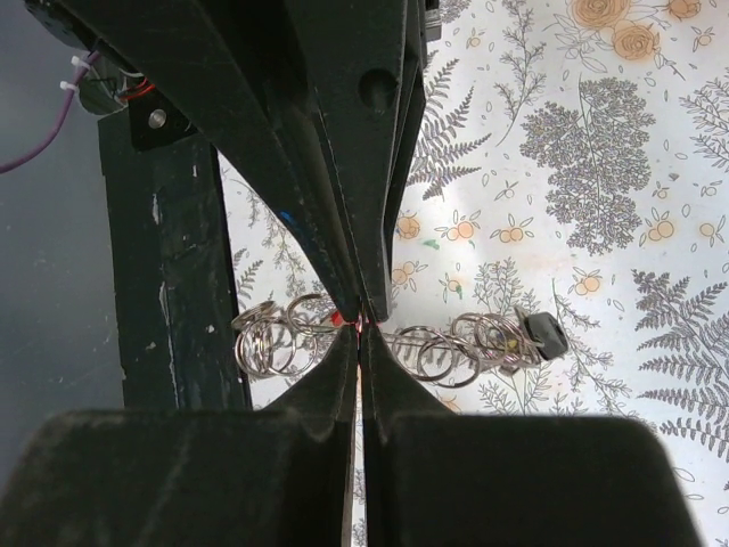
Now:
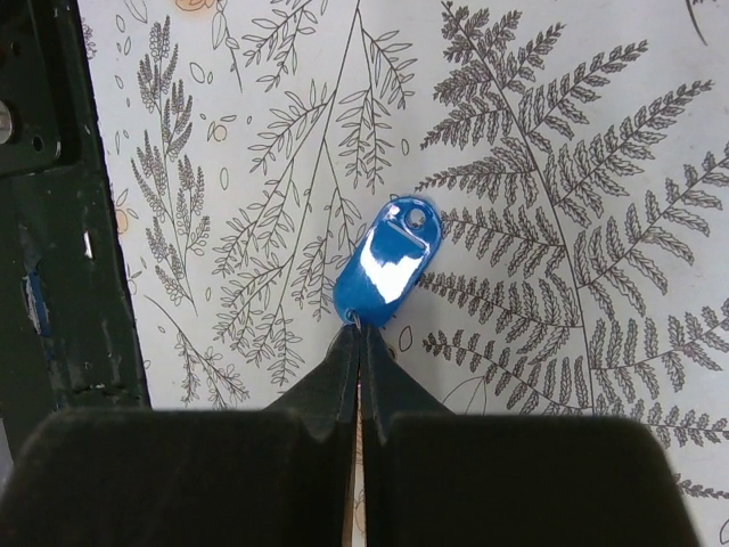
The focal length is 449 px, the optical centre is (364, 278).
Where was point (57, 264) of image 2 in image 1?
[175, 184]
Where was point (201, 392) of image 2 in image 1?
[260, 217]
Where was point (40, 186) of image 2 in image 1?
[170, 149]
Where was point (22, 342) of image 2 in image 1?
[141, 236]
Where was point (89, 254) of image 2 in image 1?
[196, 173]
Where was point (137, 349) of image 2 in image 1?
[221, 211]
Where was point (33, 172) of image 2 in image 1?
[168, 141]
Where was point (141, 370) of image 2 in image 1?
[223, 222]
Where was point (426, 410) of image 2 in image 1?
on the gripper
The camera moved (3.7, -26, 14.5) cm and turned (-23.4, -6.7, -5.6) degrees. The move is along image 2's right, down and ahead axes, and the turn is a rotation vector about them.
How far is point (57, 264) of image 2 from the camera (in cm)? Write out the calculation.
Same point in image 1: (175, 184)
Lens distortion: small
With the camera's turn undone = (175, 184) rotated by (23.4, 6.7, 5.6) degrees = (225, -49)
Shift in y = -49 - 264 = -313 px
Pixels from centre = -49 - 278 = -327 px
Depth = (focal length × move down - pixels from centre × move ahead) / shift = (449 × (-26) - (-327) × 14.5) / (-313) = (-11674 - (-4741.5)) / (-313) = -6932.5 / (-313) = 22.1 cm
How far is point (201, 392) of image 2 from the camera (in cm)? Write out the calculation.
Same point in image 1: (260, 217)
Lens distortion: small
With the camera's turn undone = (260, 217) rotated by (23.4, 6.7, 5.6) degrees = (320, 1)
Shift in y = 1 - 392 = -391 px
Pixels from centre = 1 - 278 = -277 px
Depth = (focal length × move down - pixels from centre × move ahead) / shift = (449 × (-26) - (-277) × 14.5) / (-391) = (-11674 - (-4016.5)) / (-391) = -7657.5 / (-391) = 19.6 cm
